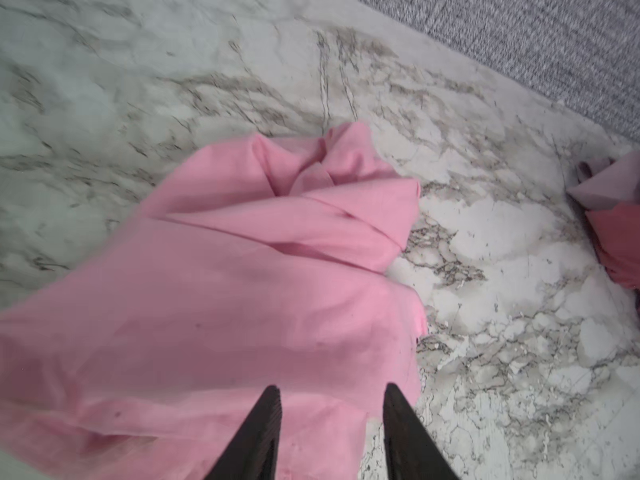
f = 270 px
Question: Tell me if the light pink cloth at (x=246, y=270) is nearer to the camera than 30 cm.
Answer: Yes

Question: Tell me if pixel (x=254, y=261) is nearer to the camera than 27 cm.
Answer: Yes

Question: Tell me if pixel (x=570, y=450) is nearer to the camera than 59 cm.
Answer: Yes

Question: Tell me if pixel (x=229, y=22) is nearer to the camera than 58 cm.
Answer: Yes

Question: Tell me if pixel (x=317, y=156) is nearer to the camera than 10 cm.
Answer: No

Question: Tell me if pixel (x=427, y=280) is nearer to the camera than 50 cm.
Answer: Yes

